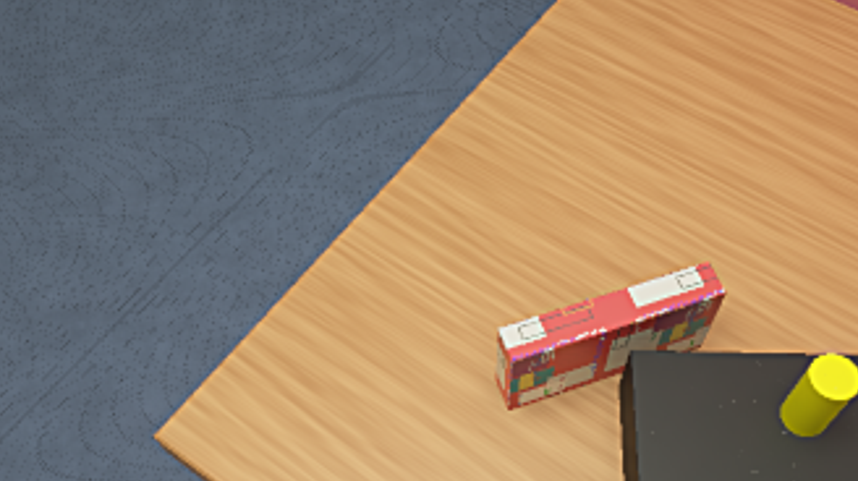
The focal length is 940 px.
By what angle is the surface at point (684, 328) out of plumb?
0 degrees.

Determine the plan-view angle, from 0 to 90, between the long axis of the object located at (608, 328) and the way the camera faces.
75 degrees.

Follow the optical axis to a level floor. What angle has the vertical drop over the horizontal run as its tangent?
57 degrees.

